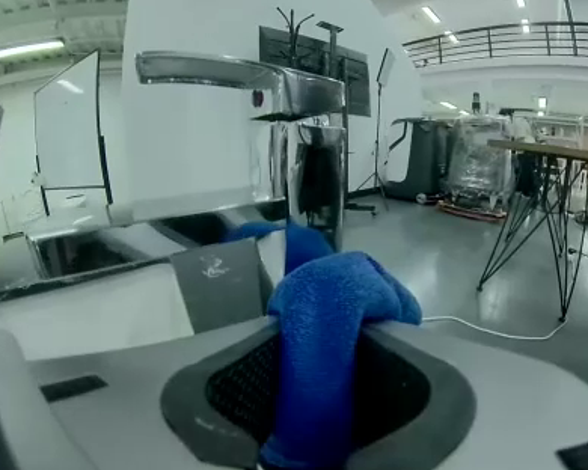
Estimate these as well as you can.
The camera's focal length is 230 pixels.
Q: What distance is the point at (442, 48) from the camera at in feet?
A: Around 12.3 ft
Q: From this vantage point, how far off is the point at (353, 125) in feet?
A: Around 7.3 ft
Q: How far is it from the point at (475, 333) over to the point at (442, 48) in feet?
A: Around 21.1 ft
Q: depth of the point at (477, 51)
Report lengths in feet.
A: Around 9.9 ft
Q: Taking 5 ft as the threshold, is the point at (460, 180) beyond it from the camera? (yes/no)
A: Yes
